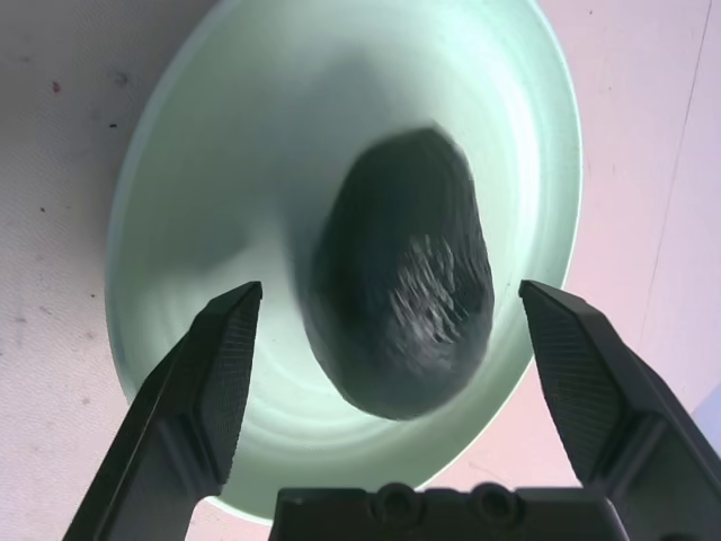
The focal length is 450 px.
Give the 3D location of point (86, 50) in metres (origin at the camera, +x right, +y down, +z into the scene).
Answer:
(-0.060, -0.049, 0.099)

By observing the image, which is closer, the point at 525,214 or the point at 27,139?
the point at 27,139

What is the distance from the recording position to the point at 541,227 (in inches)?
7.83

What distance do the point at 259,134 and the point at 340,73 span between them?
0.03m

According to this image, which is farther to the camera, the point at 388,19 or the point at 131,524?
the point at 388,19

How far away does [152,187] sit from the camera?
0.12 m

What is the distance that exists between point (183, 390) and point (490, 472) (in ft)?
0.76

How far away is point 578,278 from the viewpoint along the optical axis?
0.798 feet

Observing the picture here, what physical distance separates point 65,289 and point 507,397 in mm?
180

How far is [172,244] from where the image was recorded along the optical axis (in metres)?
0.12

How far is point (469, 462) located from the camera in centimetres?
24.1

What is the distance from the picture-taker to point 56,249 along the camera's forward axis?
0.11 m

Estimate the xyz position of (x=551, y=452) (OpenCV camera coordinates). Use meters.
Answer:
(0.131, 0.121, 0.292)

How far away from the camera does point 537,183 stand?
19.1cm

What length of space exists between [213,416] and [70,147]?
0.07 metres

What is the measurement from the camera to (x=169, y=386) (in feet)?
0.26

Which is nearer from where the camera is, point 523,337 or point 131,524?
point 131,524

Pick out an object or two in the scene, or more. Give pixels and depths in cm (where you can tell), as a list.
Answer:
- mint plate [269, 428]: 15.5 cm
- avocado [403, 276]
